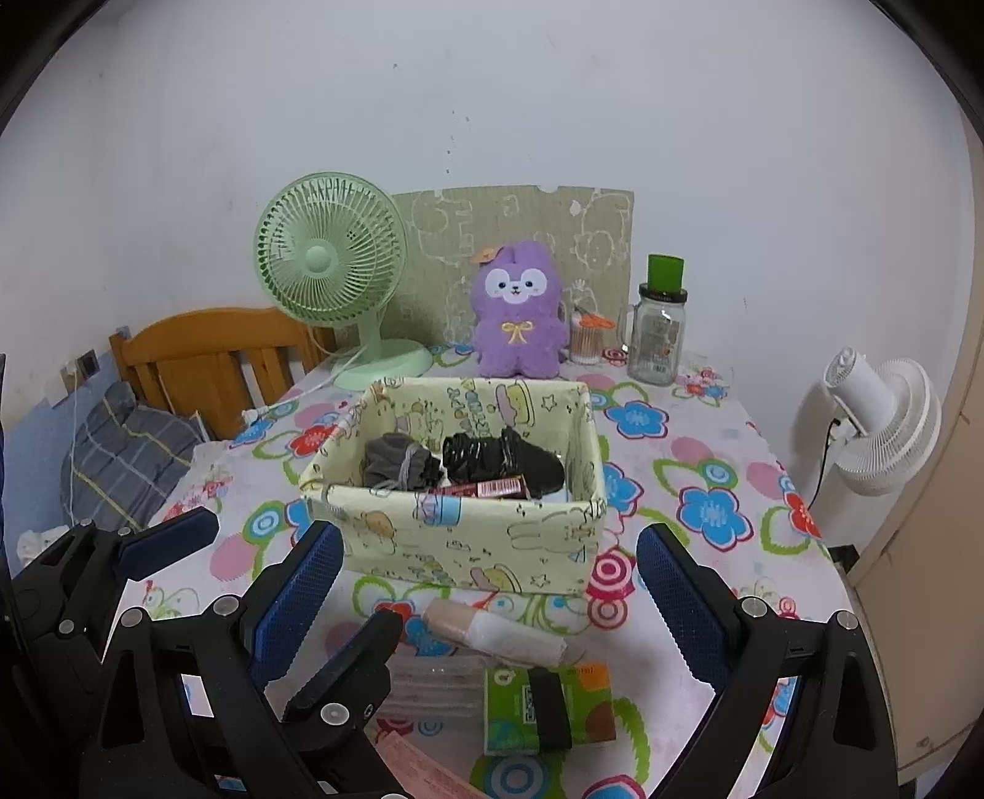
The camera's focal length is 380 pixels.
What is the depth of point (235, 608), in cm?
6.4
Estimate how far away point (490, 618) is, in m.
0.228
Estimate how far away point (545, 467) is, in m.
0.324
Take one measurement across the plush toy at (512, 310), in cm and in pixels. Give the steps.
True size ≈ 13.1 cm
Edges: (475, 313), (561, 308)
Size in pixels = √((561 - 475)² + (313 - 308)²) = 86 px
